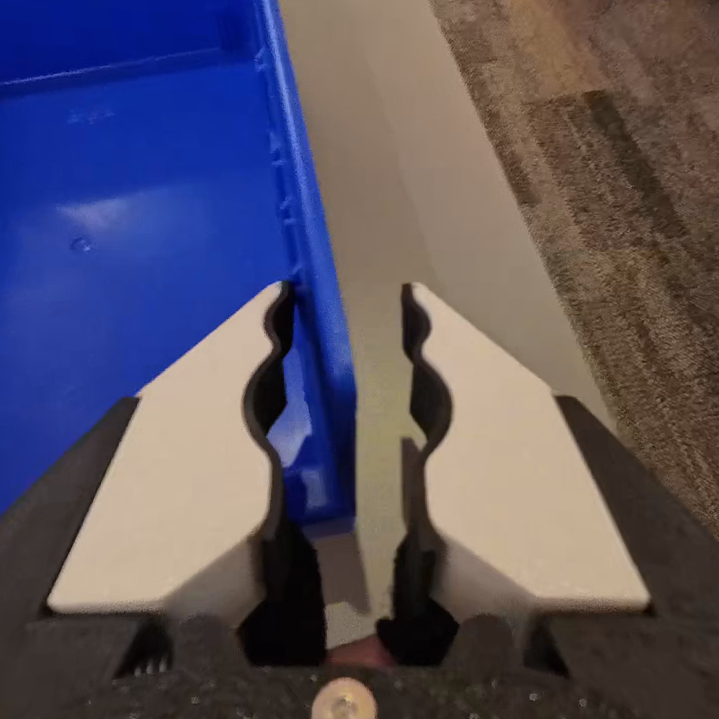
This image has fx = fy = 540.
estimated depth of the spot at pixel (97, 154)	27.4 centimeters
estimated depth of the spot at pixel (65, 359)	22.1 centimeters
estimated depth of the spot at pixel (363, 585)	18.0 centimeters
estimated depth of the spot at pixel (5, 520)	7.2 centimeters
estimated depth of the spot at pixel (578, 373)	21.2 centimeters
estimated depth of the spot at pixel (635, 714)	5.1 centimeters
